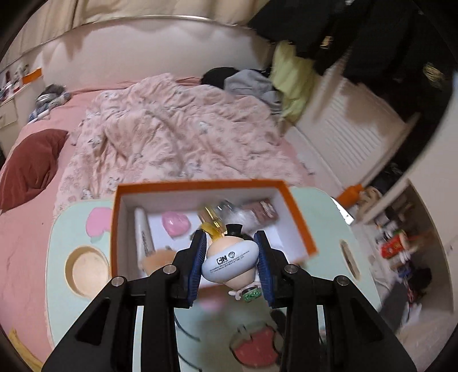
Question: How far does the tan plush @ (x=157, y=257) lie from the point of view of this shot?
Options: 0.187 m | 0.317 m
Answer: 0.187 m

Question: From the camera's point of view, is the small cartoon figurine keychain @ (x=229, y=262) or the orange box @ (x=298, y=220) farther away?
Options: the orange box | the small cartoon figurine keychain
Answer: the orange box

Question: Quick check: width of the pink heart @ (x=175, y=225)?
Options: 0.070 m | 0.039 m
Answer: 0.039 m

